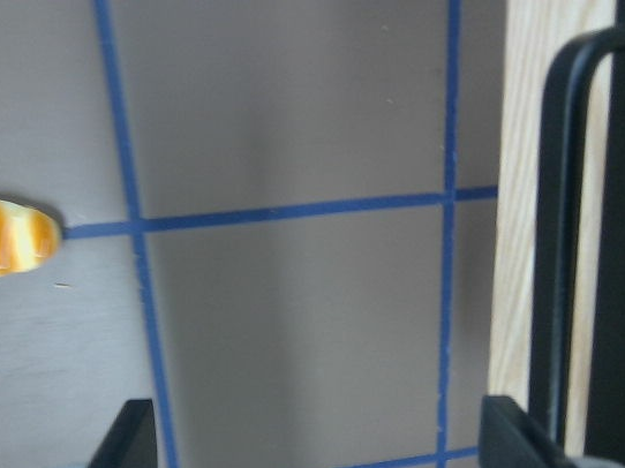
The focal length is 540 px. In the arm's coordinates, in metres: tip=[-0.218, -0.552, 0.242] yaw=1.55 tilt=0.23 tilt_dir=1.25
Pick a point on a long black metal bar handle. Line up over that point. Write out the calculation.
Long black metal bar handle: pixel (572, 69)
Spot straight below the gripper: (227, 239)
Gap right in the image: about 0.084 m
Gap up in the image: about 0.095 m
Image right, in the arm's axes = (cos(yaw), sin(yaw)) = (cos(1.55), sin(1.55)) = (0.021, 1.000)
Image up, in the arm's axes = (-sin(yaw), cos(yaw)) = (-1.000, 0.021)
Move = gap right * image right + gap up * image up = 0.084 * (0.021, 1.000) + 0.095 * (-1.000, 0.021) = (-0.093, 0.086) m
Target = tip + move = (-0.218, -0.552) + (-0.093, 0.086) = (-0.311, -0.466) m
Distance to move = sqrt((-0.093)^2 + 0.086^2) = 0.127 m
Already lined up (within 0.02 m)? 0.127 >= 0.02, so no
